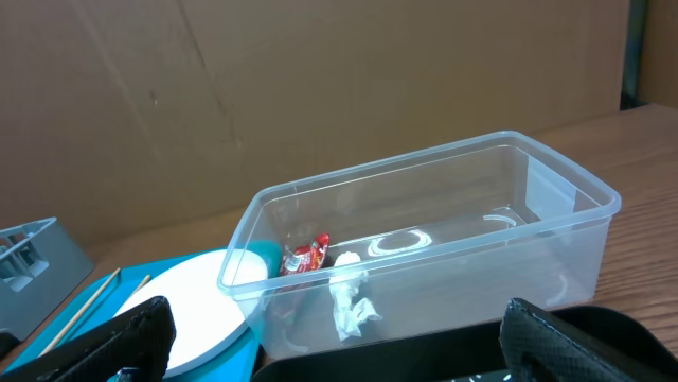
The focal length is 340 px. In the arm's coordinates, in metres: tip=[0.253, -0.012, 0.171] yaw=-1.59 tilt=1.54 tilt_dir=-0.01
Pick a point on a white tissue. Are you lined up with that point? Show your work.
White tissue: pixel (352, 314)
Where the gripper would land if lowered straight down: below the picture
Error right in the picture ≈ -0.025 m
Error up in the picture ≈ 0.143 m
Picture right, in the arm's axes = (cos(yaw), sin(yaw)) = (cos(-1.59), sin(-1.59)) = (-0.019, -1.000)
Picture up, in the arm's axes = (-sin(yaw), cos(yaw)) = (1.000, -0.019)
Move = error right × picture right + error up × picture up = -0.025 × (-0.019, -1.000) + 0.143 × (1.000, -0.019) = (0.143, 0.022) m
Goal = tip + move = (0.253, -0.012) + (0.143, 0.022) = (0.396, 0.010) m
Length of the move = √(0.143² + 0.022²) = 0.145 m
Lined up (within 0.02 m)? 0.145 ≥ 0.02, so no
